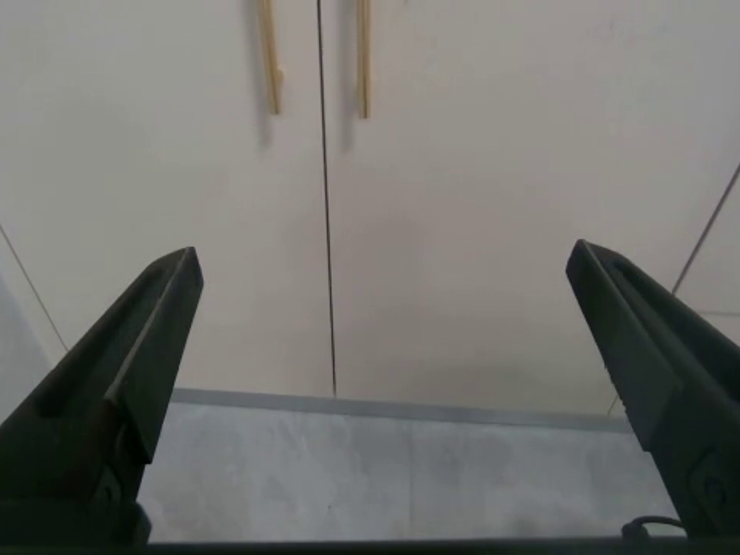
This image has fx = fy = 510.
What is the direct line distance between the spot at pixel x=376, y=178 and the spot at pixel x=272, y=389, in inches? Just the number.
14.8

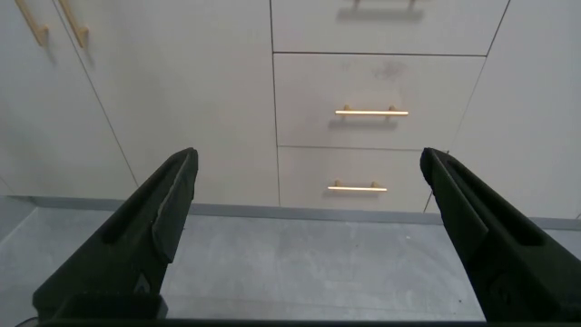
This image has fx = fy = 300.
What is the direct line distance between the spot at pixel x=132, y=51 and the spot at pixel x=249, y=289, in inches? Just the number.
23.6

